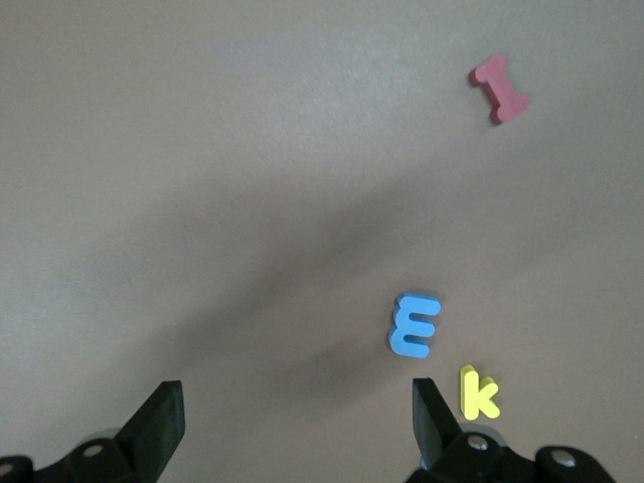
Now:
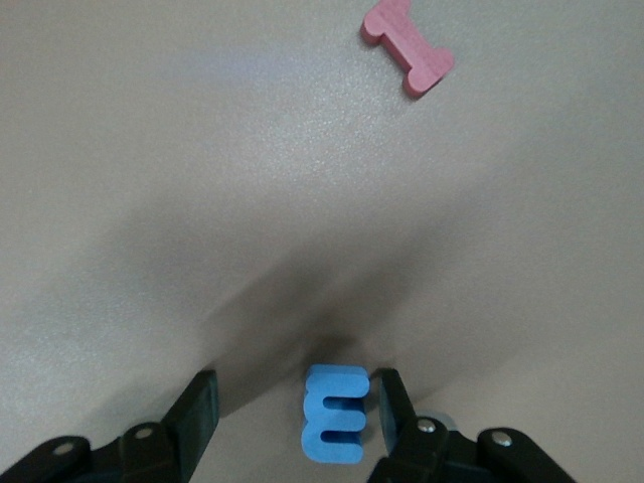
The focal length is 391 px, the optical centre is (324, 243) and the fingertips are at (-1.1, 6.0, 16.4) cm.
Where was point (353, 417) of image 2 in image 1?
[427, 327]
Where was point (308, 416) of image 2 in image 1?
[397, 323]
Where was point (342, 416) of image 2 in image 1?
[420, 326]
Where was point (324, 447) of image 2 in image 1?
[405, 345]
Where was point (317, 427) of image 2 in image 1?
[402, 331]
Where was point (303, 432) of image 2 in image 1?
[393, 334]
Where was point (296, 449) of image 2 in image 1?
[384, 345]
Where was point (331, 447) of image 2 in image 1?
[409, 345]
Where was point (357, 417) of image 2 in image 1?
[429, 328]
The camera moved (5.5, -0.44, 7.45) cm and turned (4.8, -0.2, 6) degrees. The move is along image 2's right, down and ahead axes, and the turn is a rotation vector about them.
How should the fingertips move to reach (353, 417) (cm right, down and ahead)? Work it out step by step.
Same point in image 1: (427, 327)
Lens distortion: small
With the camera's turn undone = (427, 327) rotated by (-4.8, 0.2, -6) degrees = (441, 350)
Disparity in x = 441 − 353 = 88 px
Pixels from centre = 441 − 324 = 117 px
Depth = (focal length × move right − pixels from centre × move ahead) / disparity = (391 × 5.5 − 117 × 7.45) / 88 = (2150.5 − 871.65) / 88 = 1278.85 / 88 = 14.5 cm
Right of the camera = (x − centre x) × depth / focal length = (353 − 324) × 14.5 / 391 = 1.1 cm
Down from the camera = (y − centre y) × depth / focal length = (417 − 243) × 14.5 / 391 = 6.5 cm
Offset = (right, down, depth) − fingertips = (1.1, 6.5, 14.5) − (-1.1, 6.0, 16.4) = (2.2, 0.5, -1.9) cm
Between the fingers? maybe
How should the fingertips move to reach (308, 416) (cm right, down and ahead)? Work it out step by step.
Same point in image 1: (397, 323)
Lens distortion: small
With the camera's turn undone = (397, 323) rotated by (-4.8, 0.2, -6) degrees = (410, 349)
Disparity in x = 410 − 308 = 102 px
Pixels from centre = 410 − 324 = 86 px
Depth = (focal length × move right − pixels from centre × move ahead) / disparity = (391 × 5.5 − 86 × 7.45) / 102 = (2150.5 − 640.7) / 102 = 1509.8 / 102 = 14.8 cm
Right of the camera = (x − centre x) × depth / focal length = (308 − 324) × 14.8 / 391 = -0.6 cm
Down from the camera = (y − centre y) × depth / focal length = (416 − 243) × 14.8 / 391 = 6.5 cm
Offset = (right, down, depth) − fingertips = (-0.6, 6.5, 14.8) − (-1.1, 6.0, 16.4) = (0.5, 0.5, -1.6) cm
Between the fingers? yes
